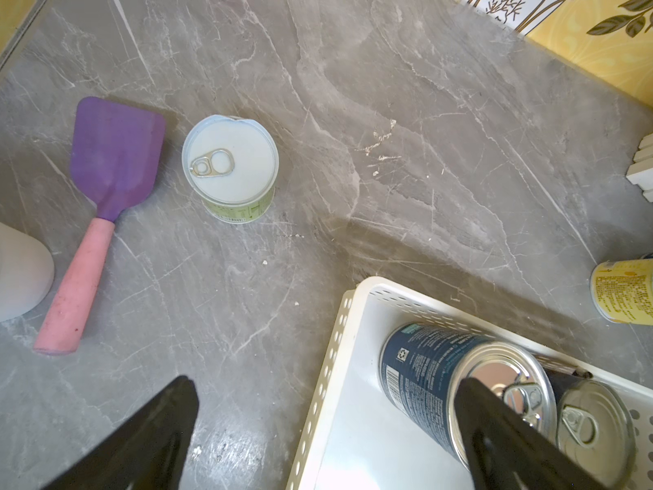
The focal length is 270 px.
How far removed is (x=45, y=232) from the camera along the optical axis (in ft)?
0.769

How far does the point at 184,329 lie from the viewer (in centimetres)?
25.1

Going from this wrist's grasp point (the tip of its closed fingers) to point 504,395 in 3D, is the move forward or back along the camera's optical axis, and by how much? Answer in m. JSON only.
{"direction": "forward", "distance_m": 0.098}

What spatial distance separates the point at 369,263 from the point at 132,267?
0.760 feet

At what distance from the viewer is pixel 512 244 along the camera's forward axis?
0.352m

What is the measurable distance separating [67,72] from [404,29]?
0.389 metres

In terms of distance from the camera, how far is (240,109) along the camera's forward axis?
29.3cm

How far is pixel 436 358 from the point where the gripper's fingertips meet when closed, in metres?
0.145

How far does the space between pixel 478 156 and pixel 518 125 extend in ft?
0.293

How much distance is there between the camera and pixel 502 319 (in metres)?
0.333

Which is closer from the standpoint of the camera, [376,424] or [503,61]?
[376,424]

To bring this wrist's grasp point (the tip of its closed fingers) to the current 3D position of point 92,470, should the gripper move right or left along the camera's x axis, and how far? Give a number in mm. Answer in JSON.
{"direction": "left", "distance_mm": 50}

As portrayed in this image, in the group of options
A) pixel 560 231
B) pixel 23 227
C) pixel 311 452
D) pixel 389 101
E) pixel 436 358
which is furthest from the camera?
pixel 560 231

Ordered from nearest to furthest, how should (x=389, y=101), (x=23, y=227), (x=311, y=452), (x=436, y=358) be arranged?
(x=311, y=452), (x=436, y=358), (x=23, y=227), (x=389, y=101)

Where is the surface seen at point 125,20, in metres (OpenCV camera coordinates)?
(-0.210, -0.220, 0.276)

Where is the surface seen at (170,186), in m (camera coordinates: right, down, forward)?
(-0.154, -0.054, 0.265)

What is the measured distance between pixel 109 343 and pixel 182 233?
106 mm

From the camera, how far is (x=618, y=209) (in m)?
0.407

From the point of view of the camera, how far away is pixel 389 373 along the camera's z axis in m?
0.261

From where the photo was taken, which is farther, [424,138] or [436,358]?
[424,138]

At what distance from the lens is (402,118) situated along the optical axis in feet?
1.117

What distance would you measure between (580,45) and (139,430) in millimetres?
670

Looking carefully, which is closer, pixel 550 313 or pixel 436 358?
pixel 436 358

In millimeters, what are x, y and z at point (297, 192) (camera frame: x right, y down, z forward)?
(-31, -53, 295)

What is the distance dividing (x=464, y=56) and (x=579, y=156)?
0.720 ft

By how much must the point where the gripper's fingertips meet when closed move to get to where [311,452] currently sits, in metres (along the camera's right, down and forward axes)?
(-0.009, 0.081, 0.089)

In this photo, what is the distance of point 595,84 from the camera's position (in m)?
0.438
